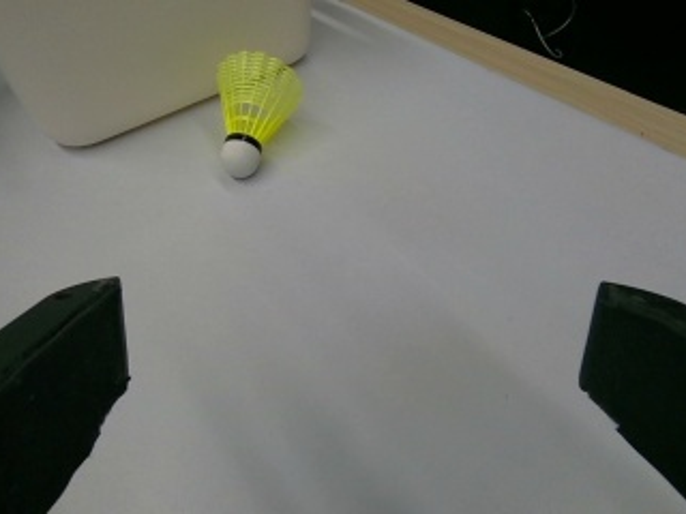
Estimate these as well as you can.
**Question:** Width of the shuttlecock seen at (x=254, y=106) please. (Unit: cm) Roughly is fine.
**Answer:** For the shuttlecock seen at (x=254, y=106), the width is 5 centimetres.

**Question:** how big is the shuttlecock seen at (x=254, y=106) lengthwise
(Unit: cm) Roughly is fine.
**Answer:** Measured end to end, the shuttlecock seen at (x=254, y=106) is approximately 7 centimetres.

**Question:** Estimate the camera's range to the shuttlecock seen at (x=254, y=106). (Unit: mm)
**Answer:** The distance from the camera to the shuttlecock seen at (x=254, y=106) is 320 millimetres.

